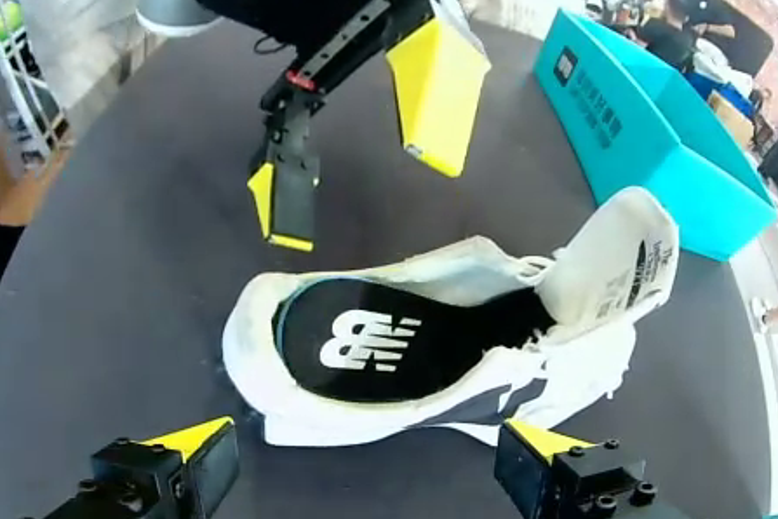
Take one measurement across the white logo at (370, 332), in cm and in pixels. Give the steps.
Real size ≈ 2.3 cm
Edges: (369, 360), (372, 313)
Size in pixels = sqrt((372 - 369)^2 + (360 - 313)^2) = 47 px
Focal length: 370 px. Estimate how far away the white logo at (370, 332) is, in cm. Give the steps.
Distance from the camera = focal length * real size / size in pixels = 370 * 2.3 / 47 = 18.1 cm
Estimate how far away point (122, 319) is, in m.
0.241
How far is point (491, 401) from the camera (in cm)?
17.4
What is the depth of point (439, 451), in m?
0.229
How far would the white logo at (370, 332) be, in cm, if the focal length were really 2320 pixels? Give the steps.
Distance from the camera = focal length * real size / size in pixels = 2320 * 2.3 / 47 = 113.5 cm
